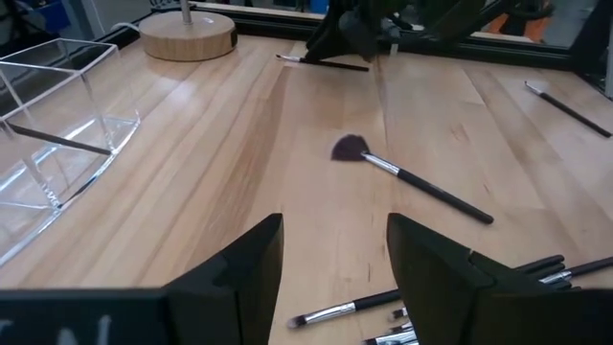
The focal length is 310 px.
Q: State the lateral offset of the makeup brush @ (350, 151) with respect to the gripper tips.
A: right: 1.1 inches
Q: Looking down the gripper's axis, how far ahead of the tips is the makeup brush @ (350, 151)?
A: about 7.7 inches
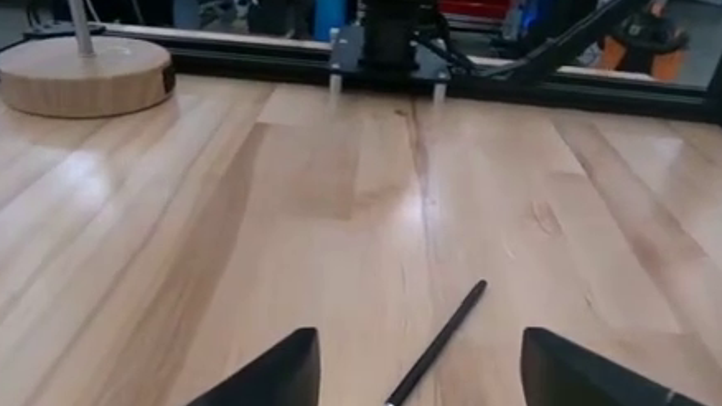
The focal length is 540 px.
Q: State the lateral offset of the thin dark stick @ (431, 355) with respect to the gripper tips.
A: right: 0.6 inches
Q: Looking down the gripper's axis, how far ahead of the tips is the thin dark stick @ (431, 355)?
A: about 4.6 inches
